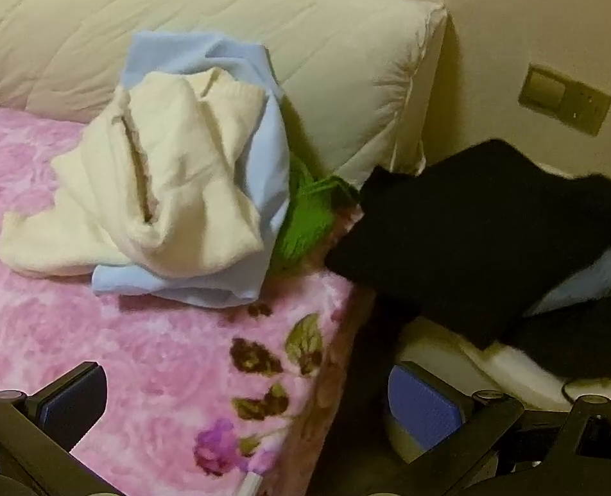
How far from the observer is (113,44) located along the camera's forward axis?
727mm

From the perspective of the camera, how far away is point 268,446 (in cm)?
50.9

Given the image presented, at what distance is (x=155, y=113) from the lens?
0.513 m

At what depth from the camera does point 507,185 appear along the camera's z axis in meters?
0.715

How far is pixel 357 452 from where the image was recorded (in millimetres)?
837

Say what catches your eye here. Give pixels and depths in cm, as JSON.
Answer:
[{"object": "cream knit", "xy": [162, 187], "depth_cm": 47.3}, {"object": "pale blue garment", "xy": [273, 167], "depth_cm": 57.4}]

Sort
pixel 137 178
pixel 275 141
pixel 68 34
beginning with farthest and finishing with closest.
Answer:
1. pixel 68 34
2. pixel 275 141
3. pixel 137 178

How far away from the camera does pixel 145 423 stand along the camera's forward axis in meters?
0.494

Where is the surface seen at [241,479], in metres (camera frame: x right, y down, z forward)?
(-0.063, 0.254, 0.481)

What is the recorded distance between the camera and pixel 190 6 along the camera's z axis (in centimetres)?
69.5

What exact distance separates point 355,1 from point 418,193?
311 mm

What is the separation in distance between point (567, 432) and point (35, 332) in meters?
0.631

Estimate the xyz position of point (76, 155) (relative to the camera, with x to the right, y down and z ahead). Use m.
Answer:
(-0.322, -0.134, 0.618)

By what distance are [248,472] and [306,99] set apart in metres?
0.521

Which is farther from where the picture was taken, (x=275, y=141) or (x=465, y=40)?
(x=465, y=40)

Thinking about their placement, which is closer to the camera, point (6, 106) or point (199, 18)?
point (199, 18)

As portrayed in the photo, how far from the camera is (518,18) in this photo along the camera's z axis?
0.714m

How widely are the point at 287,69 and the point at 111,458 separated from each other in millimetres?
580
